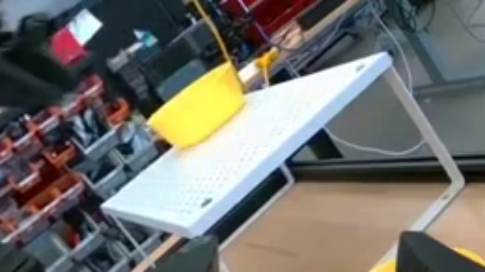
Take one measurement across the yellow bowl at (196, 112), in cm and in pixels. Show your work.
Physical span ≈ 11.0 cm
Edges: (162, 139), (239, 79)
Span in pixels = √((239 - 162)² + (139 - 79)²) = 98 px
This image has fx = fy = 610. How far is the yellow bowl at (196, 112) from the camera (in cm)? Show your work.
Distance = focal length × physical span / span in pixels = 610 × 11.0 / 98 = 68.5 cm
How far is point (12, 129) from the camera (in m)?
2.328
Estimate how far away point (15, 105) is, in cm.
48.5
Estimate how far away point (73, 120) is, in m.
2.375
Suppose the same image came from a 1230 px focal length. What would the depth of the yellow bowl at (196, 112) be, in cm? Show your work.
Distance = focal length × physical span / span in pixels = 1230 × 11.0 / 98 = 138.1 cm
